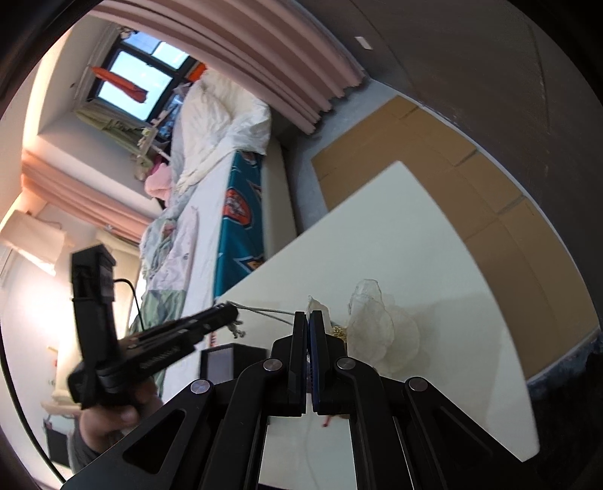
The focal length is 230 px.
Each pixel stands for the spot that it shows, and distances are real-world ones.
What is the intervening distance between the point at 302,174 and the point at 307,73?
2.322 ft

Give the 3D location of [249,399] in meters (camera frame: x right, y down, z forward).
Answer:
(-0.017, 0.043, 0.060)

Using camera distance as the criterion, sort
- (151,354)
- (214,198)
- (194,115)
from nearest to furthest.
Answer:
1. (151,354)
2. (214,198)
3. (194,115)

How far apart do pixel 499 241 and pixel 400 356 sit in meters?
0.567

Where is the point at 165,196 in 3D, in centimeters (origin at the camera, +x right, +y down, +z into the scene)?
(-120.6, -54.2, 169.6)

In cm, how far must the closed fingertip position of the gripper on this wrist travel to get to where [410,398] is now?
7.8

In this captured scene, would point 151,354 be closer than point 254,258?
Yes

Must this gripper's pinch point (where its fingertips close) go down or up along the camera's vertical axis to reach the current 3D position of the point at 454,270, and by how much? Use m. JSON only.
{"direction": "up", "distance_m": 0.027}

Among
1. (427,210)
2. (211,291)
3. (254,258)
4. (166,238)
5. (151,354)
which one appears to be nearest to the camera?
(151,354)

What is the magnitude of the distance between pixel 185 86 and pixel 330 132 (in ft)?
5.734

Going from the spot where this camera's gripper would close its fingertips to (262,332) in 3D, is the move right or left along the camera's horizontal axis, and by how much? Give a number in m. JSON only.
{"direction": "left", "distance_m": 0.067}

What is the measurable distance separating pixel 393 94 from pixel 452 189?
82.4 cm

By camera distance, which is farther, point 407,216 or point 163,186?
point 163,186

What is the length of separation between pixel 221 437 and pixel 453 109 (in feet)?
3.257

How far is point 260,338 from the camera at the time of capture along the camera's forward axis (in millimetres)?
337

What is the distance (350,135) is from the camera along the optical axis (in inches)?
45.18

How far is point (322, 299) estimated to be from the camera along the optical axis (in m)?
0.286

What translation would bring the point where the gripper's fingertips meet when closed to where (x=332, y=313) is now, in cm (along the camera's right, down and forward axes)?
(3.2, 2.7, 13.7)

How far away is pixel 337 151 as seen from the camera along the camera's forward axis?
1171 millimetres

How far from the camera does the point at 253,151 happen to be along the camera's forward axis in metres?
1.021

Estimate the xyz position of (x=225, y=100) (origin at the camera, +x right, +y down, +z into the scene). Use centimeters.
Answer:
(-53.9, -107.4, 123.7)

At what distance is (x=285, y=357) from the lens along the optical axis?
8.9 centimetres

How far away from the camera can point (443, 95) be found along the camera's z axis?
58.5 centimetres

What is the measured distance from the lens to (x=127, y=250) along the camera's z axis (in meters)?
2.045

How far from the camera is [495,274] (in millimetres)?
467

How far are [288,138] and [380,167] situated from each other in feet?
3.002

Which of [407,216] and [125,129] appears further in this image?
[125,129]
